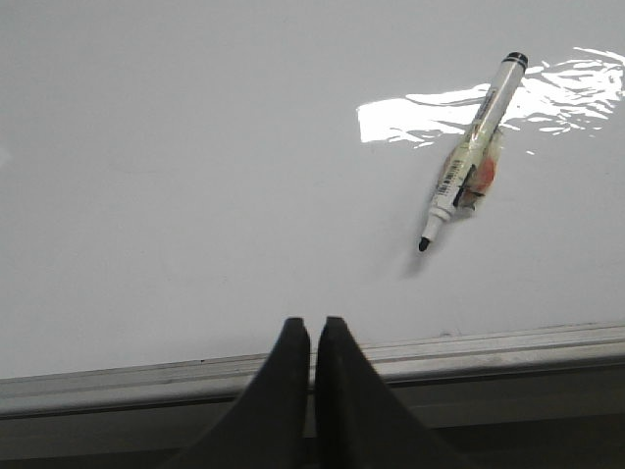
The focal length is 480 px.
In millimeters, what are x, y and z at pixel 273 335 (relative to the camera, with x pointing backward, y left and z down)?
(-287, 23, 59)

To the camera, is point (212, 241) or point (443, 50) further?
point (443, 50)

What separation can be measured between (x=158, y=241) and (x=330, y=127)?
0.438 ft

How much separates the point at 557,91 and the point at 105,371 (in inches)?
12.95

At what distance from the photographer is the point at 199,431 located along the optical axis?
287 mm

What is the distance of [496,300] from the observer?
282mm

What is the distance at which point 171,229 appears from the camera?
309 millimetres

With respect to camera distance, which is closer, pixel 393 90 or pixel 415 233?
pixel 415 233

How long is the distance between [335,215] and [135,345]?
142mm

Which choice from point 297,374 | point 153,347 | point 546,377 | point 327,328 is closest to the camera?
point 297,374

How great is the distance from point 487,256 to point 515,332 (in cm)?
4.5

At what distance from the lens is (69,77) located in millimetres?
345

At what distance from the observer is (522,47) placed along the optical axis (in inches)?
12.69

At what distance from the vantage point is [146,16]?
1.162 ft

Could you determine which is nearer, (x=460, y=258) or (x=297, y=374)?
(x=297, y=374)

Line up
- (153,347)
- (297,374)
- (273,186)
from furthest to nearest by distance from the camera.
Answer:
(273,186)
(153,347)
(297,374)

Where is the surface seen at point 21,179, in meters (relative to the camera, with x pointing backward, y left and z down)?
(-0.326, 0.195, -0.037)

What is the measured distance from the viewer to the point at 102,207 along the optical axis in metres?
0.316

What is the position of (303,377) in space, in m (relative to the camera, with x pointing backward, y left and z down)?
(-0.087, 0.002, 0.025)

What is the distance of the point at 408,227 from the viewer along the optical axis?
298 mm

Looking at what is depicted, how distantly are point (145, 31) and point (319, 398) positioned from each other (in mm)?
333

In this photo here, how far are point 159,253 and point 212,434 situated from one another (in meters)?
0.250

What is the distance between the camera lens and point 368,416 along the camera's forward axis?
7.5 centimetres
